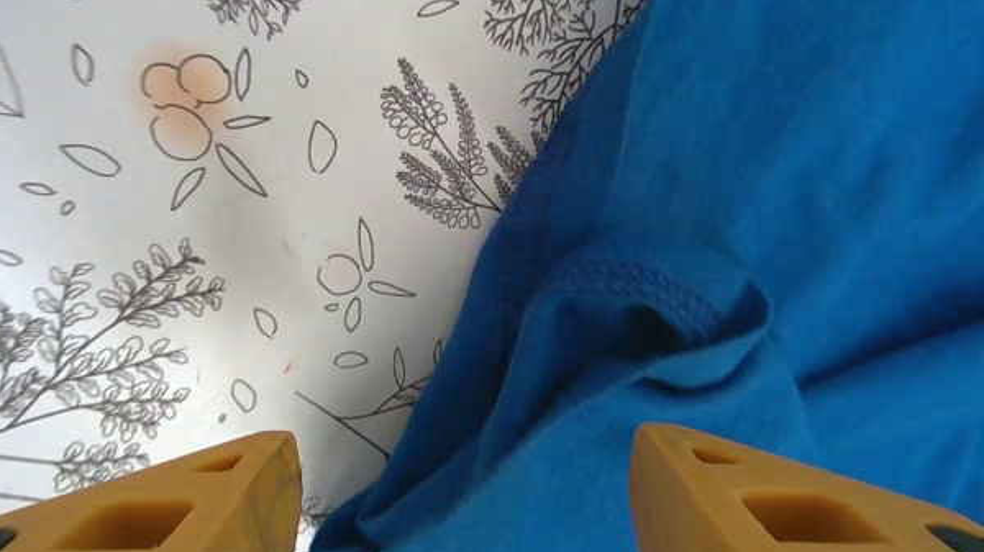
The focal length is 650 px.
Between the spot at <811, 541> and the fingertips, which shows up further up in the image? The fingertips.
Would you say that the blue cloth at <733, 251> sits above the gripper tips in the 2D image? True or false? True.
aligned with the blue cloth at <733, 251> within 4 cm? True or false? False.
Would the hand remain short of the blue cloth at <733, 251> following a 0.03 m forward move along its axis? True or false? True.
